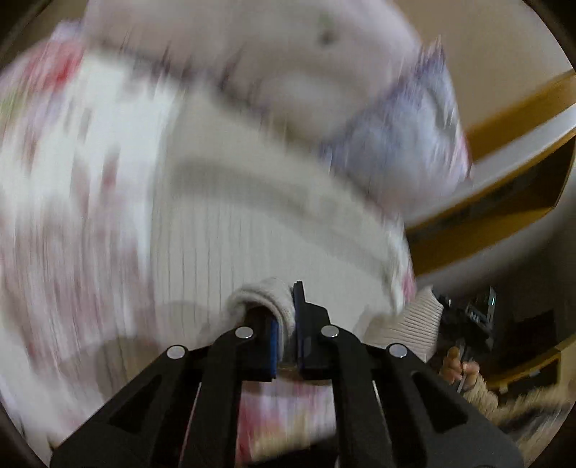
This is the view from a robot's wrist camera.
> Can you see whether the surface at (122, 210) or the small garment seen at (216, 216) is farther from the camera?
Probably the small garment seen at (216, 216).
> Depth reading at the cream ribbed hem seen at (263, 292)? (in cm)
Estimated at 10.1cm.
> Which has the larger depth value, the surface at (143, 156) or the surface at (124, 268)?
That's the surface at (143, 156).
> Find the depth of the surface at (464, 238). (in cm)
I'd estimate 146.7cm.
